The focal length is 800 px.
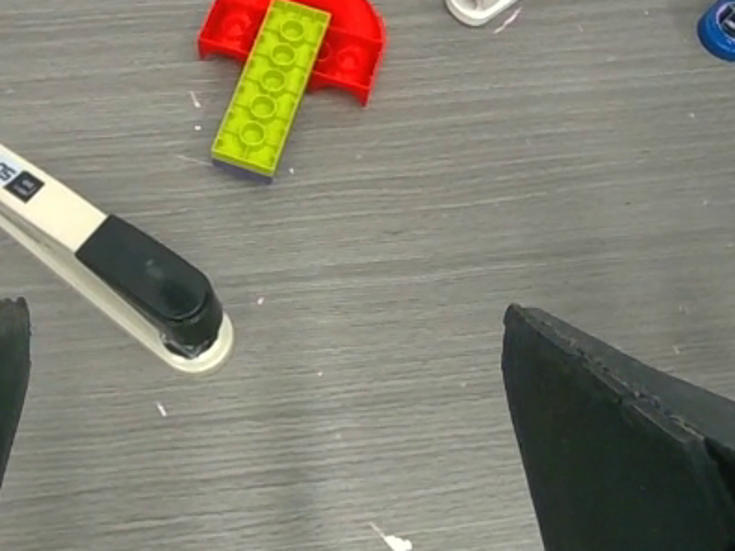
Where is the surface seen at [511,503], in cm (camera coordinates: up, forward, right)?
(-10.2, 37.6, 6.3)

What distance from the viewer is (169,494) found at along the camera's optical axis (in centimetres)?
35.7

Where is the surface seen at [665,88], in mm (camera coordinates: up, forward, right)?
(105, 459, 164)

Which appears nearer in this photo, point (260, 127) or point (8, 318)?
point (8, 318)

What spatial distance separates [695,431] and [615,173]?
367 mm

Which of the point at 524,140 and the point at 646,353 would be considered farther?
the point at 524,140

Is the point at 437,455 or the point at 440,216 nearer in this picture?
the point at 437,455

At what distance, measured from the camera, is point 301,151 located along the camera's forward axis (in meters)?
0.419

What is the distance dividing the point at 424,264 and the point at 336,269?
44 mm

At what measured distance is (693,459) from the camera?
0.285ft

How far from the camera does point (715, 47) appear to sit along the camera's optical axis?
46.6 cm

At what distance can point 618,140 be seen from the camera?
1.458ft

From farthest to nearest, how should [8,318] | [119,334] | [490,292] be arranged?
[490,292] → [119,334] → [8,318]

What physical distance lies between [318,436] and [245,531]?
52 mm

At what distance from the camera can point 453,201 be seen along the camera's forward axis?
42.0cm

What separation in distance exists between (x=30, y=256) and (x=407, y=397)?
196 mm

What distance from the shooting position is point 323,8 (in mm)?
427

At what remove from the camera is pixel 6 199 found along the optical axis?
34.6 centimetres

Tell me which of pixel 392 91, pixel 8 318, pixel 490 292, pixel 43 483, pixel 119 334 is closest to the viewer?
pixel 8 318

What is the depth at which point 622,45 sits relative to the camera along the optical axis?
46.5 centimetres

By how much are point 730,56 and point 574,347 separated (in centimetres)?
40.9

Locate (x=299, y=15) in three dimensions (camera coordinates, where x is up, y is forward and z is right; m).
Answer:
(0.136, 0.410, -0.036)

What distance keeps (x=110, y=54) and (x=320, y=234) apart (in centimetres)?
15.5
